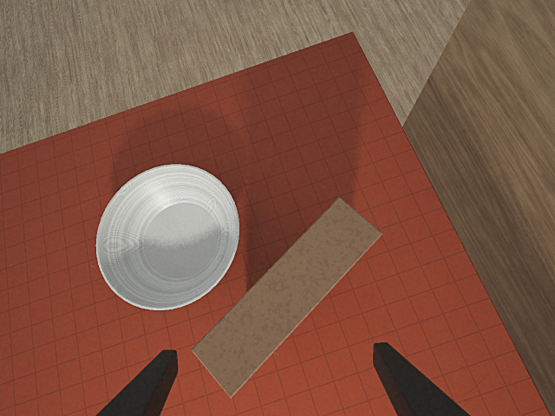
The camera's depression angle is 73 deg.
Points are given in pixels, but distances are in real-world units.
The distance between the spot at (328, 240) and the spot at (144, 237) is 0.274 m.
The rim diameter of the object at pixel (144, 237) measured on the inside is 0.158 m.
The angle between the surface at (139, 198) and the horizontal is 50 deg.
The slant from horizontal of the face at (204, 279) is 48 deg.
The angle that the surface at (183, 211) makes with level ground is 0 deg.
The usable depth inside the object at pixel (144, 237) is 0.041 m.
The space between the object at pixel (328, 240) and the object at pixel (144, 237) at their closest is 0.047 m.
